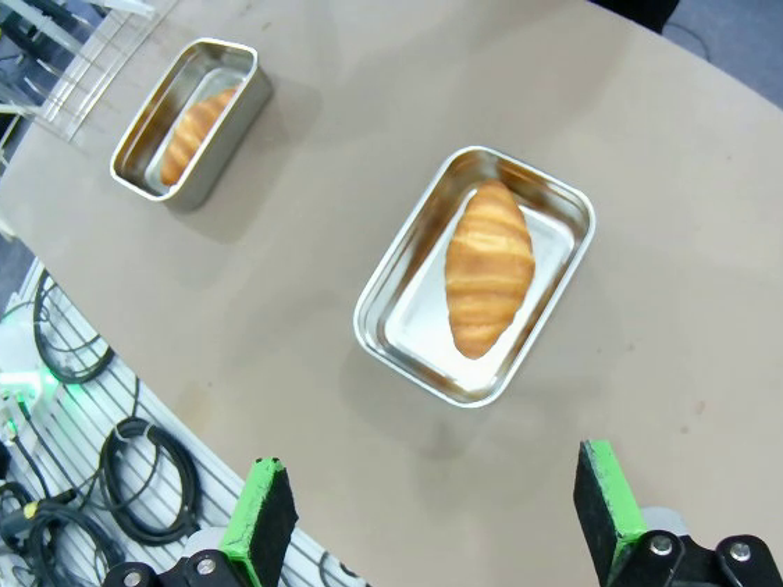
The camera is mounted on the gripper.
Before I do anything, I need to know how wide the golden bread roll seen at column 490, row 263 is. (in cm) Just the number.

6.8

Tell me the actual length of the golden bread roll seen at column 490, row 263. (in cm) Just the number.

13.7

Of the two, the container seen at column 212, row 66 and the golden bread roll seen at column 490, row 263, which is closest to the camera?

golden bread roll

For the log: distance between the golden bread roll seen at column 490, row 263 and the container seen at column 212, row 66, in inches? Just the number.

16.2

